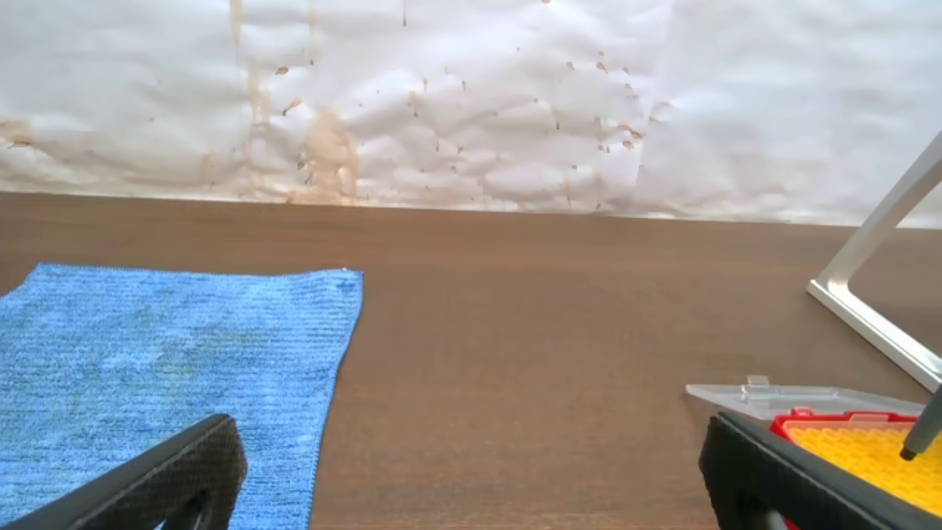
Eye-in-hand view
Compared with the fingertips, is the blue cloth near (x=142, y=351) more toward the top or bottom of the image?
top
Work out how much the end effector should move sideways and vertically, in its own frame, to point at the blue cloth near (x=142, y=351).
25.1 centimeters to the left / 13.9 centimeters down
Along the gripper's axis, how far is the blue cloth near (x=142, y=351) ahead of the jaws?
20.0 centimeters
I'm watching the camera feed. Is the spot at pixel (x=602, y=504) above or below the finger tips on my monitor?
below
